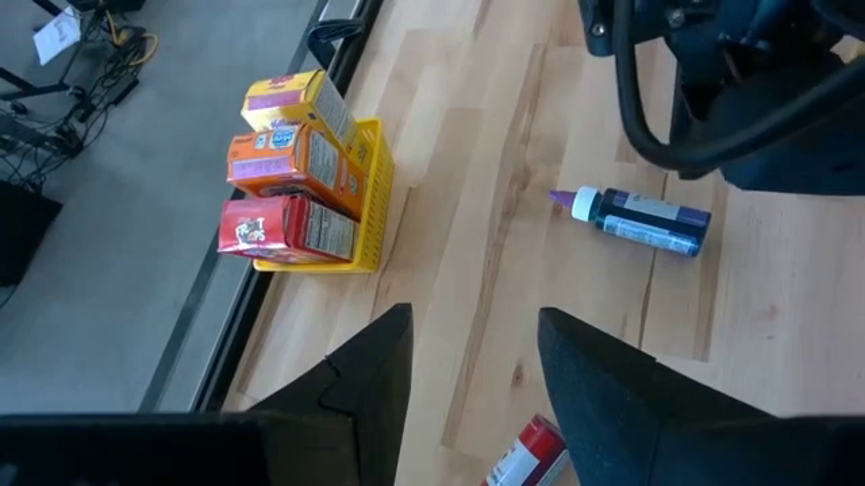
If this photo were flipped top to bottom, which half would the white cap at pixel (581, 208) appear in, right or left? right
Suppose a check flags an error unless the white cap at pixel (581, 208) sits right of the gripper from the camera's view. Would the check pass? yes
